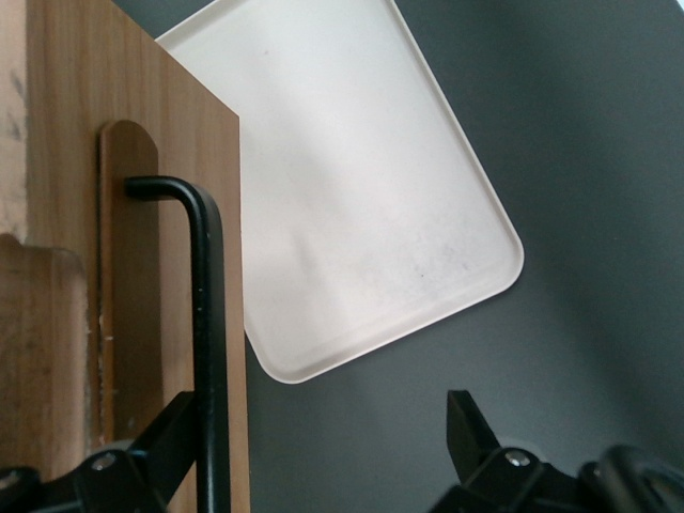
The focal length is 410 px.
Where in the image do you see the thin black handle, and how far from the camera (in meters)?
[208, 354], 0.134 meters

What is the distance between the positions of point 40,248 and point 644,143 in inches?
17.01

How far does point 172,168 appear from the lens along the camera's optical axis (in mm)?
180

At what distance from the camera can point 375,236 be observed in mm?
395

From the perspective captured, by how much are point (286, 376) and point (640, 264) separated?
1.114ft

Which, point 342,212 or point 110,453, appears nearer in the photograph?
point 110,453

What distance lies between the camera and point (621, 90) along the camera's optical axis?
1.176 feet

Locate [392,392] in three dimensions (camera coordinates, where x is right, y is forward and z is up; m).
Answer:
(0.044, 0.391, -0.129)

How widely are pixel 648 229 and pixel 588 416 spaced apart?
17.2 centimetres

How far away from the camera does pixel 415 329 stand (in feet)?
1.277

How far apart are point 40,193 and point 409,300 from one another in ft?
1.041

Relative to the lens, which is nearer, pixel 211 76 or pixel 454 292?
pixel 454 292

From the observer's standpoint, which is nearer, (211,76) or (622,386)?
(622,386)

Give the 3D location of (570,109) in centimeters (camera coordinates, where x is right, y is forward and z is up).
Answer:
(20.0, 36.5, 13.2)

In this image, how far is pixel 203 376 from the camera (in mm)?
133

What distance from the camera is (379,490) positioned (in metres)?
0.390

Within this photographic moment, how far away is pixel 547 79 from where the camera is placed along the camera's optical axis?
1.209 ft

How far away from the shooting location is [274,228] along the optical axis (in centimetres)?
41.3
